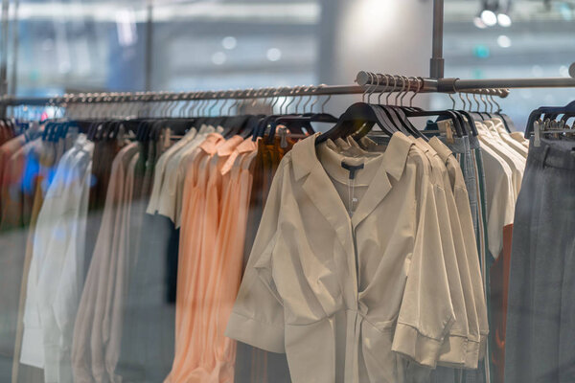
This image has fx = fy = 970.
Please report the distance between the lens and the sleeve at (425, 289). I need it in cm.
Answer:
Estimated at 191.4 cm.
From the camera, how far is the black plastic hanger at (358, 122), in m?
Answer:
The depth is 2.096 m.
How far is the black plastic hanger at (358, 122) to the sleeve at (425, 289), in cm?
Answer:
roughly 40.6 cm
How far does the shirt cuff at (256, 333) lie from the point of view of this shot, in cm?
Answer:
Close to 212.1 cm.
